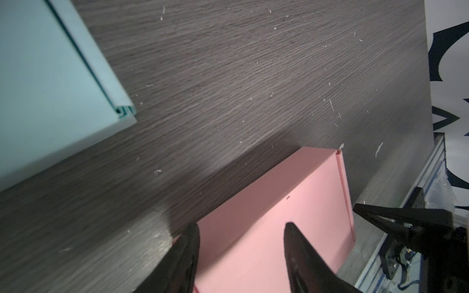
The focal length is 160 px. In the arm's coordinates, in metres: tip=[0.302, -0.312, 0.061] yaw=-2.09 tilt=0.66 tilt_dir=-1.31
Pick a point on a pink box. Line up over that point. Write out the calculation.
Pink box: pixel (300, 193)
Going straight down, the gripper lands at: (210, 204)
Offset right in the picture ≈ 0.056 m
Offset up in the picture ≈ 0.011 m
Picture right, in the arm's axes = (cos(yaw), sin(yaw)) = (cos(-2.09), sin(-2.09)) = (-0.496, -0.868)
Picture up, in the arm's axes = (-sin(yaw), cos(yaw)) = (0.868, -0.496)
Move = offset right * picture right + offset up * picture up = 0.056 * (-0.496, -0.868) + 0.011 * (0.868, -0.496) = (-0.018, -0.054) m
New position = tip + move = (0.302, -0.312) + (-0.018, -0.054) = (0.284, -0.366) m
Distance to move = sqrt((-0.018)^2 + (-0.054)^2) = 0.057 m
Already lined up (within 0.02 m)? 0.057 >= 0.02, so no
